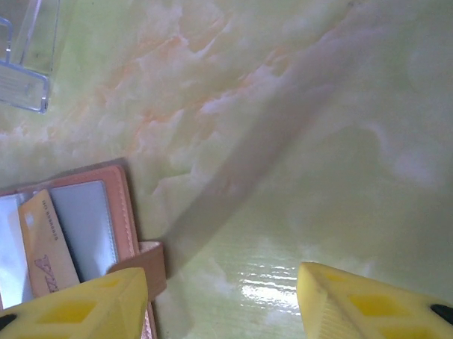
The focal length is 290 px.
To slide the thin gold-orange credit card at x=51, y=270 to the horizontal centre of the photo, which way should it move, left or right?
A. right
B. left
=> A
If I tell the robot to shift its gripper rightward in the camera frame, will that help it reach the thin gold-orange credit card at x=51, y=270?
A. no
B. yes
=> A
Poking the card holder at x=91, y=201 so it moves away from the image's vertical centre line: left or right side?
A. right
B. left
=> A
